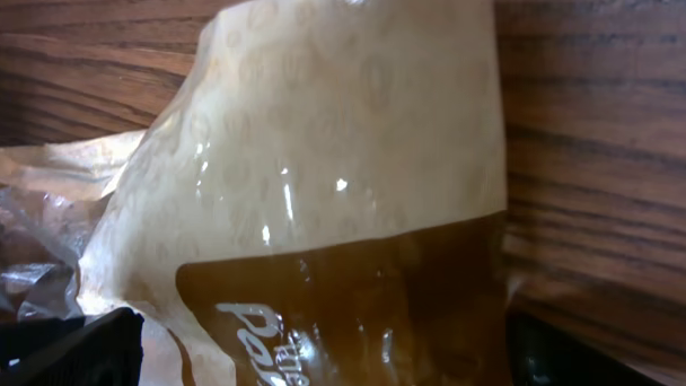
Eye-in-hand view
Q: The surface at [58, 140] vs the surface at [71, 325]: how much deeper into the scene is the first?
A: 2.3 cm farther.
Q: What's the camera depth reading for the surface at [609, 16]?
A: It's roughly 7.1 cm from the lens.
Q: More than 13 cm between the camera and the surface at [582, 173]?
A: No
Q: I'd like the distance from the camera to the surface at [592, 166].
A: I'd estimate 8.0 cm.
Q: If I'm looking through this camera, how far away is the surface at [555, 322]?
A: I'd estimate 9.4 cm.
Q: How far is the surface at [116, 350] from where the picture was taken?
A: 8.2 cm, roughly.
